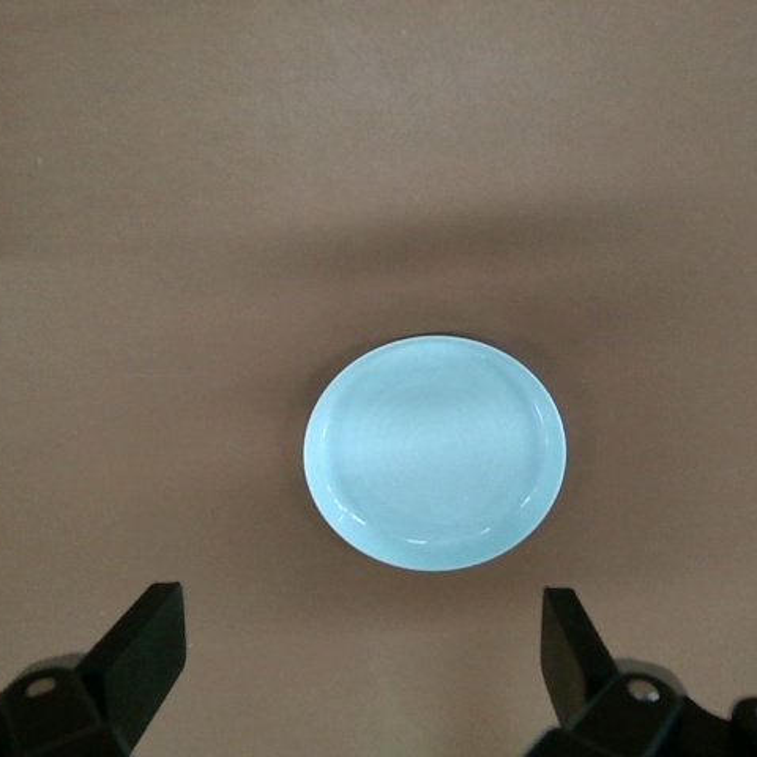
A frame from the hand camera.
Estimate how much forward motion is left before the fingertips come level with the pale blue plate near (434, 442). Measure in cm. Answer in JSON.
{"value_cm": 27.5}

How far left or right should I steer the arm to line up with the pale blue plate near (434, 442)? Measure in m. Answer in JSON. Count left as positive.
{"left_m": -0.031}

